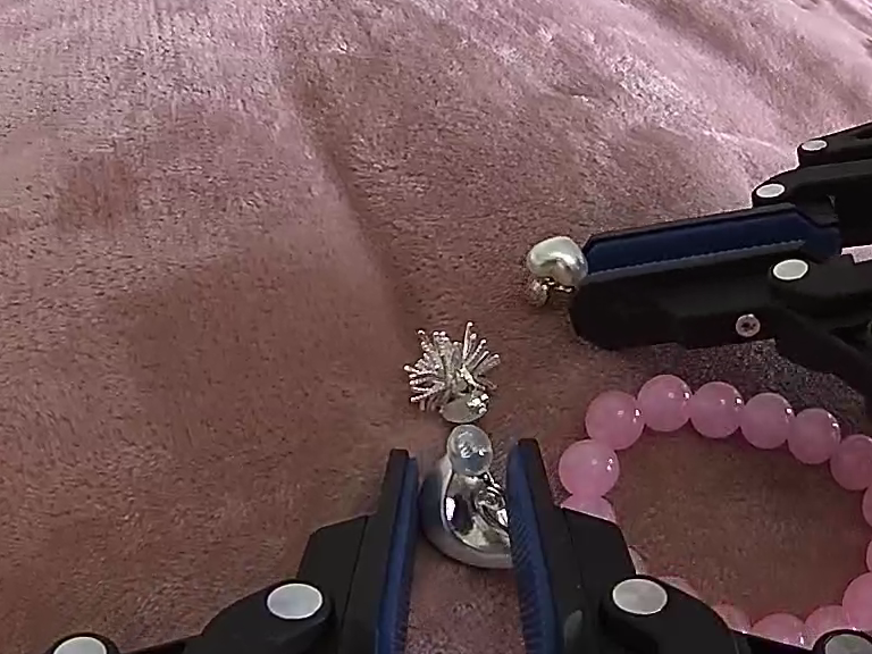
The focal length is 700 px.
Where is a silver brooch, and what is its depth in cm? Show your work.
Location: (452, 383)
Endpoints: (419, 354), (494, 388)
Apparent size = √((494 − 419)² + (388 − 354)²) = 82 px
True size ≈ 1.7 cm
Depth = focal length × true size ÷ apparent size = 700 × 1.7 ÷ 82 = 14.5 cm
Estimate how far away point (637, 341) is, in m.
0.148
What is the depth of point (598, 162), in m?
0.195
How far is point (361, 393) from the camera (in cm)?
13.8
